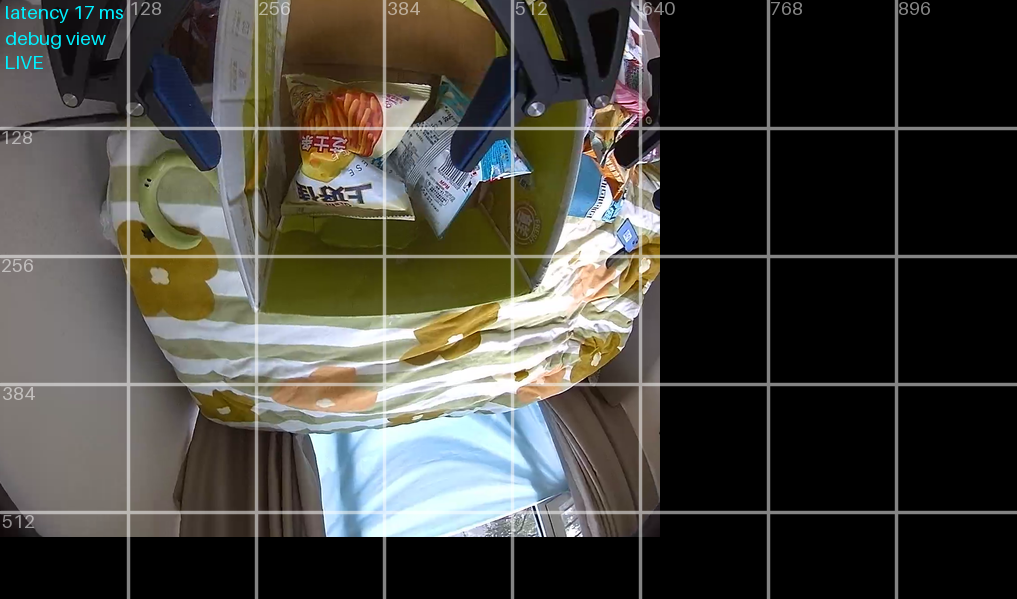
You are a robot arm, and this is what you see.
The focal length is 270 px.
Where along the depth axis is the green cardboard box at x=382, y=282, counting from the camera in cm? 21.3 centimeters
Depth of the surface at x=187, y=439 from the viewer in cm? 83.5 centimeters
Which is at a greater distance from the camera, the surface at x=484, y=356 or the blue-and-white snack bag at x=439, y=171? the surface at x=484, y=356
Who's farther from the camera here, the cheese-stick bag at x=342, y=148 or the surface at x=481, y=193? the surface at x=481, y=193
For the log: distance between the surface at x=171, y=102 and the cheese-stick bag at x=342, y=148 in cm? 11.8 centimeters
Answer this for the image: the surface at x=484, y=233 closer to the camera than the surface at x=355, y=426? yes
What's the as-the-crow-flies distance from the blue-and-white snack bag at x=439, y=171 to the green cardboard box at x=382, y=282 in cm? 9.6 centimeters
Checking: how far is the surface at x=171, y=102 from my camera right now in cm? 6.3 centimeters
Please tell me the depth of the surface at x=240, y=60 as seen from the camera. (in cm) 11.3 centimeters
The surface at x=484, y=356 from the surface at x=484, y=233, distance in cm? 62.5 centimeters
